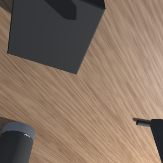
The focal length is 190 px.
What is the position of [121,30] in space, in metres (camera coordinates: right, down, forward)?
(0.036, -0.046, 0.176)

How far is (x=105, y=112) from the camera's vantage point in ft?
0.810

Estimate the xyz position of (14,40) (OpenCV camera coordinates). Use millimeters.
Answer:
(-44, -26, 127)

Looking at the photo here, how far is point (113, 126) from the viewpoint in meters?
0.265

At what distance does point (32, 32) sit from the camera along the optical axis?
123 mm

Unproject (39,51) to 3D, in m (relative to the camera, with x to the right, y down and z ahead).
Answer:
(-0.028, -0.020, 0.132)

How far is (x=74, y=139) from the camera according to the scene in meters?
0.289

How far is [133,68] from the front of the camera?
0.201 m

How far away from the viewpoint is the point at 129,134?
0.276 metres

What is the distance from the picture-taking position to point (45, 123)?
264mm

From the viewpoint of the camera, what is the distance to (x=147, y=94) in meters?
0.225

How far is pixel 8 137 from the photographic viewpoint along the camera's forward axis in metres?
0.243
